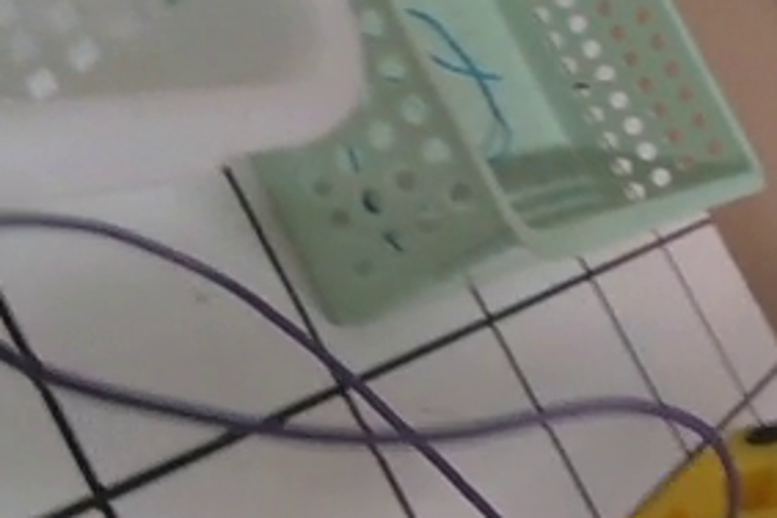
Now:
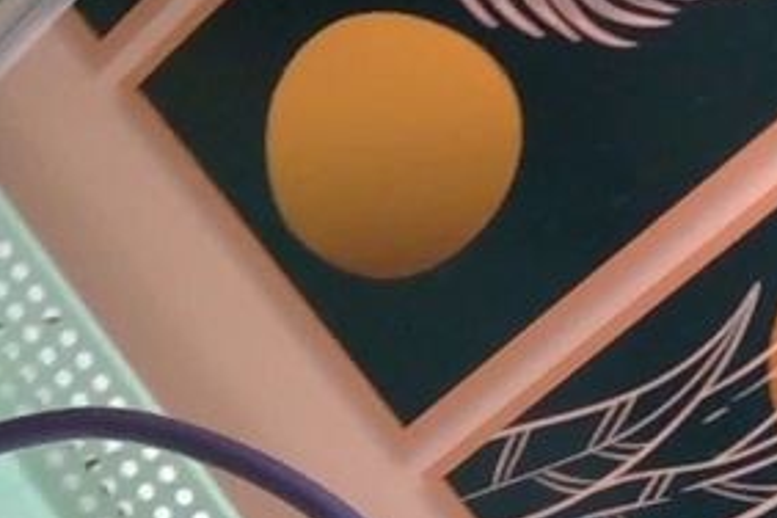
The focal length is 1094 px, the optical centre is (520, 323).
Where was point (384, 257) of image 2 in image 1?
out of view
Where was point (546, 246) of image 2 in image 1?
out of view
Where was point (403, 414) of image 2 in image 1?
out of view
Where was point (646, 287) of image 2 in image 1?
out of view
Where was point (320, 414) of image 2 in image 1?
out of view
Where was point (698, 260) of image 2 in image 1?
out of view
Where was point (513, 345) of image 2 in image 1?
out of view
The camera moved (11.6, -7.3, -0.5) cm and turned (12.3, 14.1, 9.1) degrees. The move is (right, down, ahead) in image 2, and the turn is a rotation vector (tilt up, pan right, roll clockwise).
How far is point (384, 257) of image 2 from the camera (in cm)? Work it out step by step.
Same point in image 1: out of view, so can't triangulate
Depth by eye ~ 73.9 cm
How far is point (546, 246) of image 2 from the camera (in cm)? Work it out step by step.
Same point in image 1: out of view, so can't triangulate
Depth by eye ~ 71.5 cm
